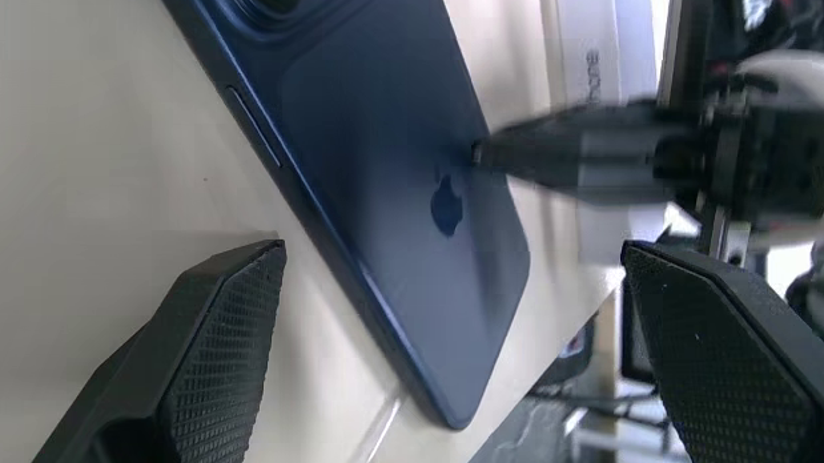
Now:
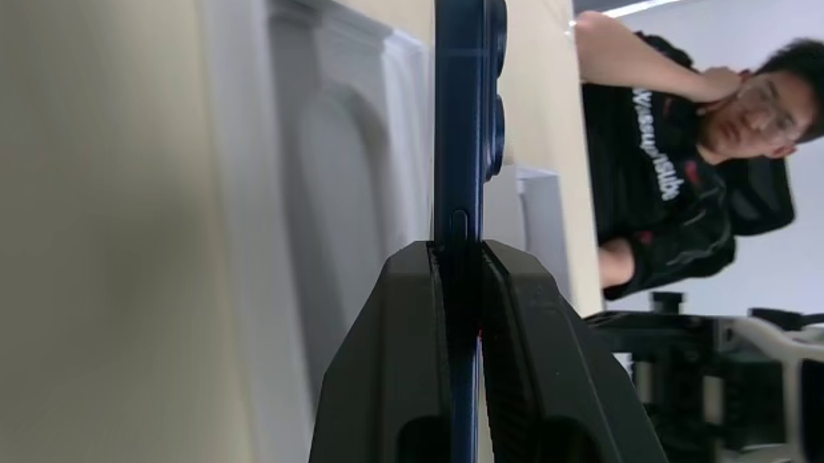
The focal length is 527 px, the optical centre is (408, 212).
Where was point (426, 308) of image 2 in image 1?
on the gripper
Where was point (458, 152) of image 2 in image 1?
moved
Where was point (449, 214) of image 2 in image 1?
moved
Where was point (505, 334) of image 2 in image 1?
on the gripper
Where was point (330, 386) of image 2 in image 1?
on the gripper
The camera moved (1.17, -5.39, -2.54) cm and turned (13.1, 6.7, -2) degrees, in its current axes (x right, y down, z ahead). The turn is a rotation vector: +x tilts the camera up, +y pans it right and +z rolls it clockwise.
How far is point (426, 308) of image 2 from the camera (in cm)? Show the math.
Same point in image 1: it moves with the camera, so can't triangulate
Depth by eye ≈ 7.2 cm
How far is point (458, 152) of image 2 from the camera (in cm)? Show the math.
Same point in image 1: it moved, so can't triangulate
Depth by eye ≈ 9.3 cm
